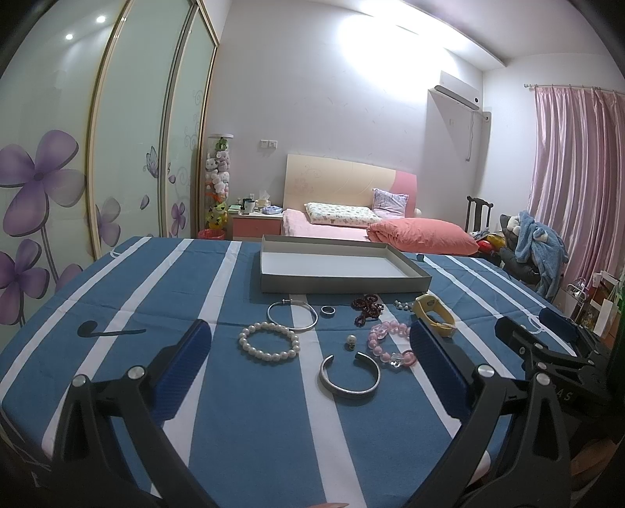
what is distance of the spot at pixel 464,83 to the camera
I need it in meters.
2.046
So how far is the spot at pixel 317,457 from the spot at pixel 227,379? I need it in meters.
0.119
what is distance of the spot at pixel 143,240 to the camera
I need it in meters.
0.524
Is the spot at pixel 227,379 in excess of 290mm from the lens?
No
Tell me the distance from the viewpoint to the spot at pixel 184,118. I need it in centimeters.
150.2
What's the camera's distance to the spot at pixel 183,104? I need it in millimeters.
1399
